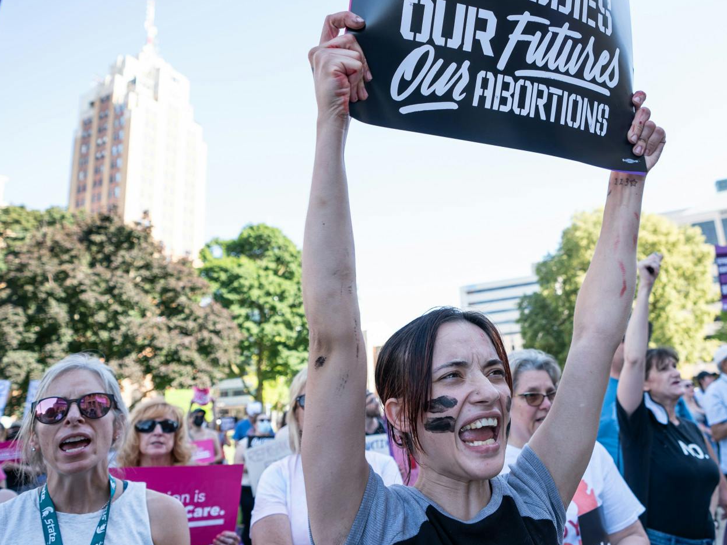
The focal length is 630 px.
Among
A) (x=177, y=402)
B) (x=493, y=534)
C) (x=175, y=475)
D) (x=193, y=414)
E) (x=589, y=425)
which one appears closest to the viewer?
(x=493, y=534)

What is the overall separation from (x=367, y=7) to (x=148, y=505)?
2106 mm

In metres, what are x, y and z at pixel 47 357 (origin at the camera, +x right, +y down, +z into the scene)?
(-13.82, 3.77, 30.09)

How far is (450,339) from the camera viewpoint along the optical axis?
166 centimetres

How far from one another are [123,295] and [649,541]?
1197 inches

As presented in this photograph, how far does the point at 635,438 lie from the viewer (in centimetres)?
349

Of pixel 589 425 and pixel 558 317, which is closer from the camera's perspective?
pixel 589 425

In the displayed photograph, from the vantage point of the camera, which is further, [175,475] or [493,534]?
[175,475]

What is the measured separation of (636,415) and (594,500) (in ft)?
2.76

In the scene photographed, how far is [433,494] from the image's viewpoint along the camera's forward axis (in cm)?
163

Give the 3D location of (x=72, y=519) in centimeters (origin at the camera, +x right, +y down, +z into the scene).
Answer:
(-108, 93, 255)

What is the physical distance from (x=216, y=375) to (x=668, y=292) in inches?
921

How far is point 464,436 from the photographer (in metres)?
1.57

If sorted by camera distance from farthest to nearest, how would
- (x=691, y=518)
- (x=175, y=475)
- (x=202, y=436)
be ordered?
(x=202, y=436)
(x=175, y=475)
(x=691, y=518)

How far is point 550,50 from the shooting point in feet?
7.00

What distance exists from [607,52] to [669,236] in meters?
32.9

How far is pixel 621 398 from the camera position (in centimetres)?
342

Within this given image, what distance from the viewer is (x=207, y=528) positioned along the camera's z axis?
423 centimetres

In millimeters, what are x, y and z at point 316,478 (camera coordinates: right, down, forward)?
(-102, 465, 1449)

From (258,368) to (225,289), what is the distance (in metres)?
5.64

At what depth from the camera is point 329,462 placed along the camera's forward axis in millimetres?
1446

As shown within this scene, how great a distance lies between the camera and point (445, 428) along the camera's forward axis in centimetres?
159

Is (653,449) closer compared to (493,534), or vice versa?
(493,534)
